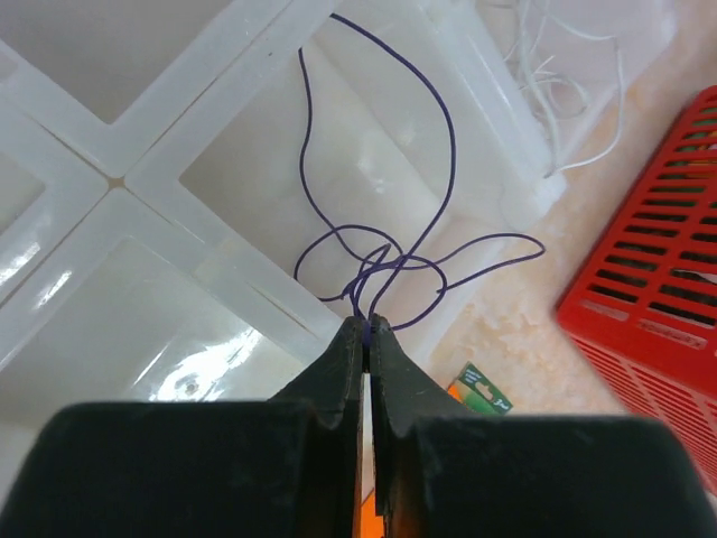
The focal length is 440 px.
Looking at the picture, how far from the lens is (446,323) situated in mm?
242

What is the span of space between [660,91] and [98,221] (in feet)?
1.412

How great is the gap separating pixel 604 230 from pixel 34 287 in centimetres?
39.1

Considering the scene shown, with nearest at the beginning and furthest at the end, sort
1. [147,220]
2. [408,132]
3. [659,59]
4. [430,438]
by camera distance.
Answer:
[430,438] → [147,220] → [408,132] → [659,59]

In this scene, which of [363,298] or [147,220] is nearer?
[147,220]

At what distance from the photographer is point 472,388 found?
32.8cm

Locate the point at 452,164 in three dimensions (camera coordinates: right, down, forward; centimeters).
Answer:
(4.4, -5.3, 21.8)

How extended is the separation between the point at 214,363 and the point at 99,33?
15.2 centimetres

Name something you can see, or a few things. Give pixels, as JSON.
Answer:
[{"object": "white strand", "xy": [546, 107]}, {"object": "clear tray", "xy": [143, 159]}]

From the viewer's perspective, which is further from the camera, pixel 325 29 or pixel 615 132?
pixel 615 132

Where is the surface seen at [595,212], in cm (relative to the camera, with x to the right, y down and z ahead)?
(19.1, -4.7, 36.0)

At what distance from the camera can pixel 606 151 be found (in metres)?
0.342

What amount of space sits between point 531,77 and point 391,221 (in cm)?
13.0

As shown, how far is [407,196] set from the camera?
0.258 meters

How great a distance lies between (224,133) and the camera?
0.202m

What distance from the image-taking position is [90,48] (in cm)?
17.0

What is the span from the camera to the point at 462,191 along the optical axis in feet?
0.770

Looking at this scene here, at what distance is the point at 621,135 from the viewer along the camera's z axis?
0.354 meters
